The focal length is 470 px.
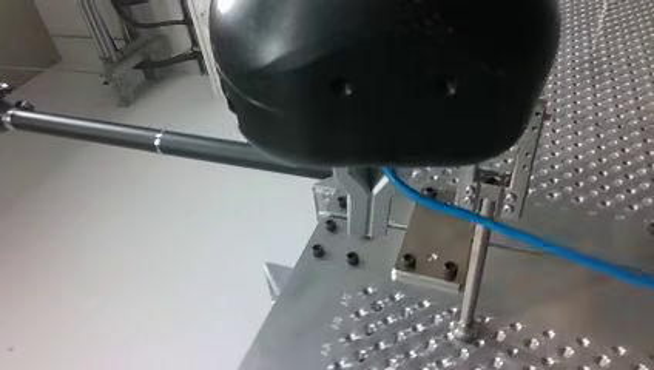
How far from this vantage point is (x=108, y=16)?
202.8cm

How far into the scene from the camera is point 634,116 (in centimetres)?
47.5

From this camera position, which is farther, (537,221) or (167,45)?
(167,45)

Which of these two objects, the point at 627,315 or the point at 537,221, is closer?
the point at 627,315

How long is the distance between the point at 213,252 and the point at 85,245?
0.412 metres

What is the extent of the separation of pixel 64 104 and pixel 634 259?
2.356m

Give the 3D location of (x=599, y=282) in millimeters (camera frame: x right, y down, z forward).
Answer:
(186, 61, 327)

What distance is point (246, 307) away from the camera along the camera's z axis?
1.212 m

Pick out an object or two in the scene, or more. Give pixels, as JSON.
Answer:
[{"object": "blue cable", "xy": [540, 247]}]

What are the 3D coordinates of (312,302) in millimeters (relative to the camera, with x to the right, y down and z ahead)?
(-13, 77, 337)

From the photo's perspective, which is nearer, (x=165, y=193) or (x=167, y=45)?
(x=165, y=193)

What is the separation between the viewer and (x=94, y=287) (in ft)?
4.289

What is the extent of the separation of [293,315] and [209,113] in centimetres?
174.0

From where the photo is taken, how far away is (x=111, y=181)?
1670mm

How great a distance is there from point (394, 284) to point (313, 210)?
1112 mm

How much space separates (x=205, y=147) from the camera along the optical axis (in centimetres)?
56.0

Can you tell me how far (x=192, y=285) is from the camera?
128.0cm

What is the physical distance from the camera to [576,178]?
1.355 feet
